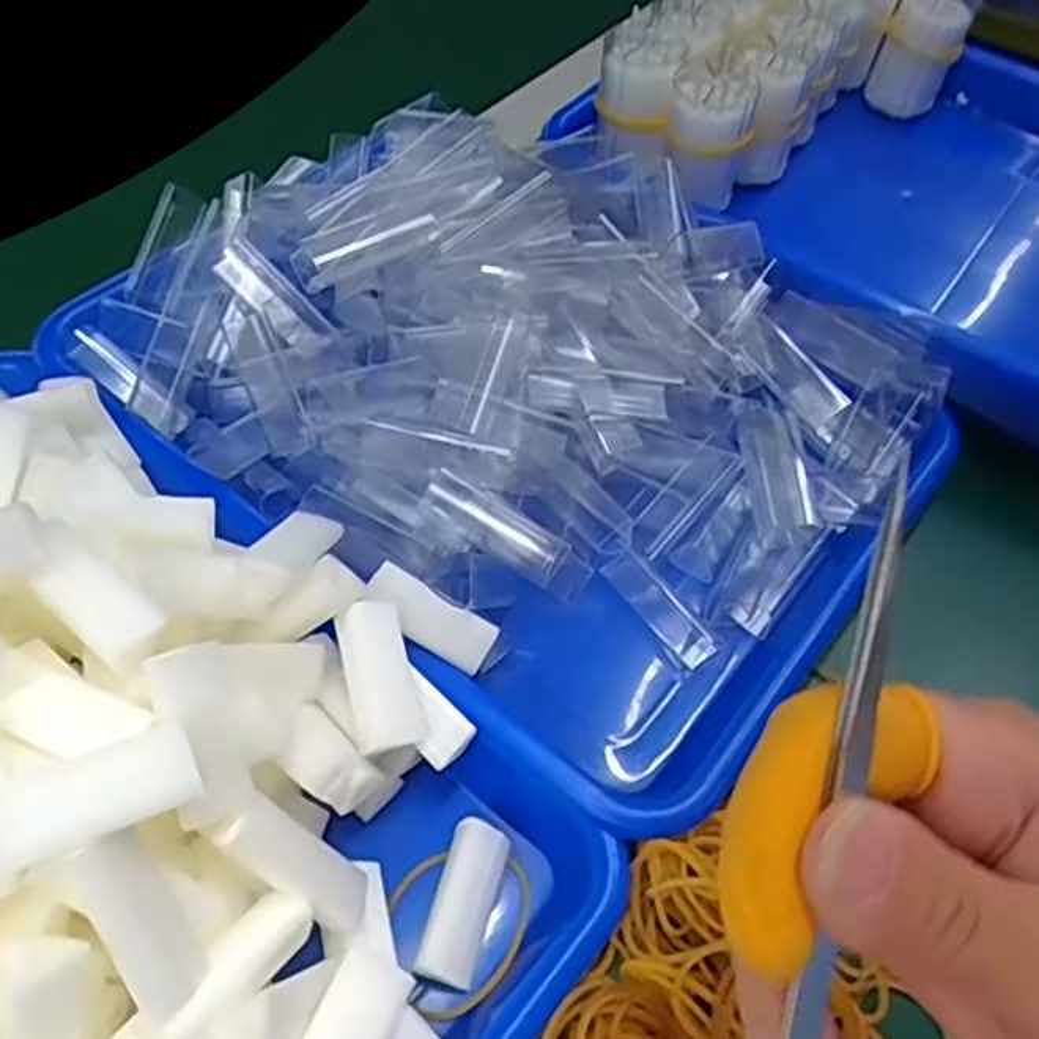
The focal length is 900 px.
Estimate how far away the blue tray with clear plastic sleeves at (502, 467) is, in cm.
37.7
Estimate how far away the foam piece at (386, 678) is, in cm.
28.2
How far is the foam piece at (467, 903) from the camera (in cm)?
27.3
